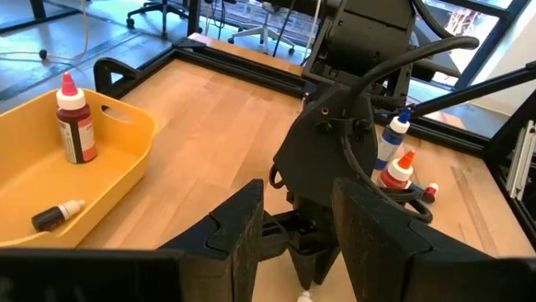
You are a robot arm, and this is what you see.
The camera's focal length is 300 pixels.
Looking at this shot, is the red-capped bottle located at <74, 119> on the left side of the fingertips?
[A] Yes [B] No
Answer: [A] Yes
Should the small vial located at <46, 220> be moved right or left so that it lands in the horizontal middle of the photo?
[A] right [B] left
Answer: [A] right
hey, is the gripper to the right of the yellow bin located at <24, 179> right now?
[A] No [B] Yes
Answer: [B] Yes
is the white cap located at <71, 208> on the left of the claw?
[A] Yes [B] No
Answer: [A] Yes
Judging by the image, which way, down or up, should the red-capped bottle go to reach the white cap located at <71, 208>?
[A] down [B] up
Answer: [A] down
